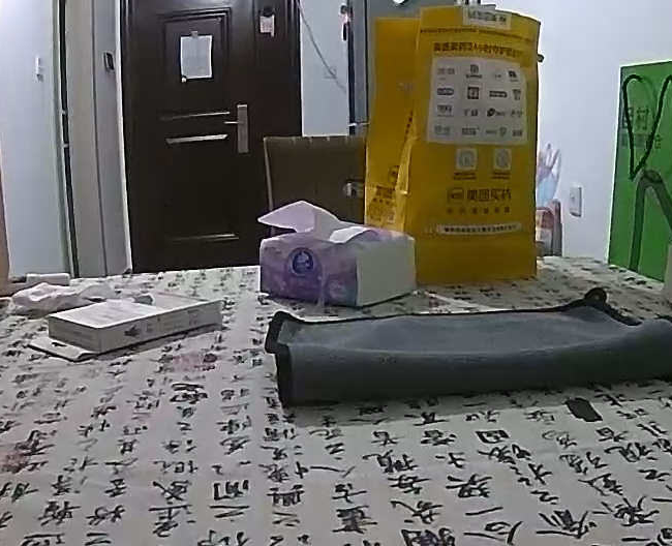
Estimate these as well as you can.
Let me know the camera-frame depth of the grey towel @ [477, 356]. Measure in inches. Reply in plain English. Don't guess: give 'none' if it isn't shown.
The camera depth at the grey towel @ [477, 356] is 19.5 inches.

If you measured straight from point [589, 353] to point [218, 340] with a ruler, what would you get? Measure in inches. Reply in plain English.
The actual distance between point [589, 353] and point [218, 340] is close to 12.3 inches.

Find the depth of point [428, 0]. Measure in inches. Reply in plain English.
From the viewpoint of this photo, point [428, 0] is 132.2 inches away.

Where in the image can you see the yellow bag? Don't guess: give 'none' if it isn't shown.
[456, 144]

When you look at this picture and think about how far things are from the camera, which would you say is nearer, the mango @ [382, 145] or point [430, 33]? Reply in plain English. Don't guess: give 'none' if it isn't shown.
none

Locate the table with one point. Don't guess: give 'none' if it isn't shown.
[389, 526]

